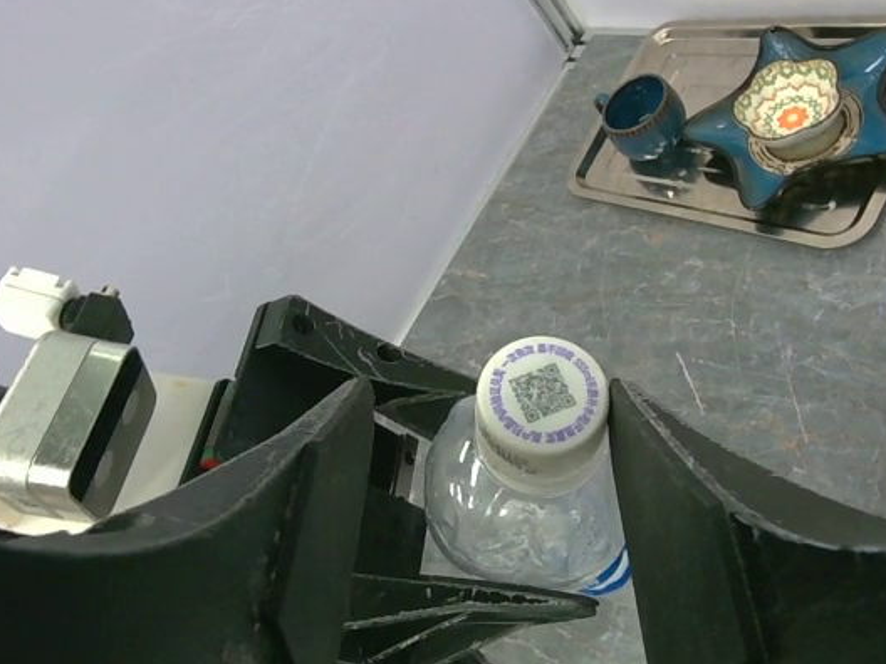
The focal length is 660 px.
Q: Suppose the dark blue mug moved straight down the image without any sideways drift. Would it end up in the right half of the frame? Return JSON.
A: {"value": "yes"}
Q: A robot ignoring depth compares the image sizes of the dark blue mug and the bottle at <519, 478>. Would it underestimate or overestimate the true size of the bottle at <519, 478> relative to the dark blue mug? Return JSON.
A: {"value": "overestimate"}
